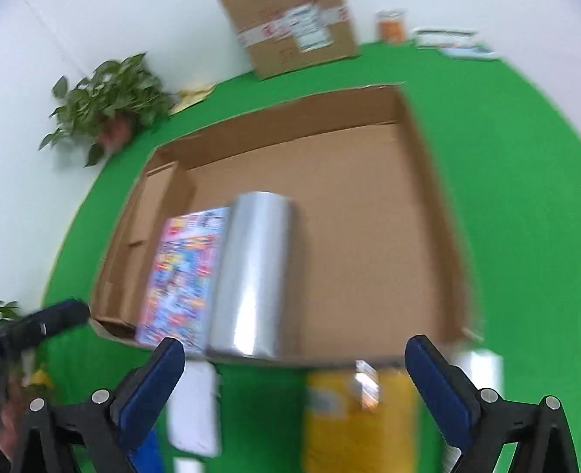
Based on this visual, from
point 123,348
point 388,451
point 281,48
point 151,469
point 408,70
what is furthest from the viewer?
point 281,48

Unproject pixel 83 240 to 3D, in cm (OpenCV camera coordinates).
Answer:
(-51.5, -0.3, 52.7)

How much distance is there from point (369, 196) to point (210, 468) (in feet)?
1.106

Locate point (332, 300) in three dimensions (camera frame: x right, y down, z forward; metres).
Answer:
(0.039, 0.058, 0.242)

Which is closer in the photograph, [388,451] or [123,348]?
[388,451]

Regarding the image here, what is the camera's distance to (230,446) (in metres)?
0.195

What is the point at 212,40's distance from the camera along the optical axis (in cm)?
64.4

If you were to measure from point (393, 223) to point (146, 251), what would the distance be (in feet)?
0.944

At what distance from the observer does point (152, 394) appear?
0.216 feet

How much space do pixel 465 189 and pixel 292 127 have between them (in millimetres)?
258

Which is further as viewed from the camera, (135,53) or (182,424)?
(135,53)

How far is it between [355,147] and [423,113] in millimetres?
148

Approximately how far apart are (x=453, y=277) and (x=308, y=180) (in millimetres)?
209

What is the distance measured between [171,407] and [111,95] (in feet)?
2.793

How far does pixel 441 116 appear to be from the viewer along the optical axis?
0.342 meters

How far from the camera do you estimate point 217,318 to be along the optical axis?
0.648 ft

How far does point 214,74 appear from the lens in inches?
29.48

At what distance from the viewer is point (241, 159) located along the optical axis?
42.1cm

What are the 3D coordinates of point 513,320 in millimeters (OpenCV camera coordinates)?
(203, 71, 173)

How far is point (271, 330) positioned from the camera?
181mm

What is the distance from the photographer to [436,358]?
0.247ft

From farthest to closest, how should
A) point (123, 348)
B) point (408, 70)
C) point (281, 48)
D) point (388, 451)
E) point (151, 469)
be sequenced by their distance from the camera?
point (281, 48), point (408, 70), point (123, 348), point (151, 469), point (388, 451)

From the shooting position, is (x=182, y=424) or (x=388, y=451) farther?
(x=182, y=424)
